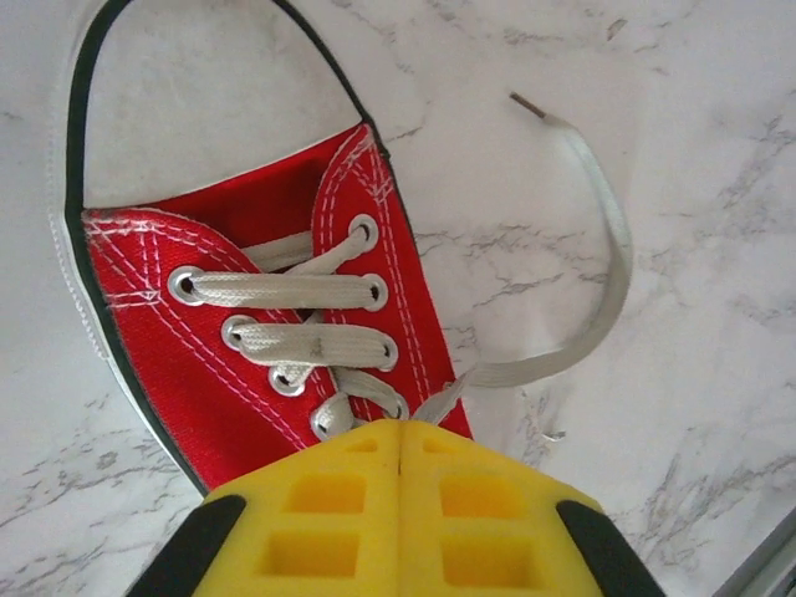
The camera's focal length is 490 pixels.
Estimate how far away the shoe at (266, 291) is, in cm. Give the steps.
True size ≈ 9.9 cm
Endpoints: (164, 448), (375, 126)
Size in pixels = sqrt((375 - 164)^2 + (448 - 126)^2) = 385 px
Depth = focal length * true size / size in pixels = 490 * 9.9 / 385 = 12.6 cm
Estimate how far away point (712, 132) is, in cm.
24.9
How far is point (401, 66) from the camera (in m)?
0.171
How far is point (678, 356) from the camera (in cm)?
25.0
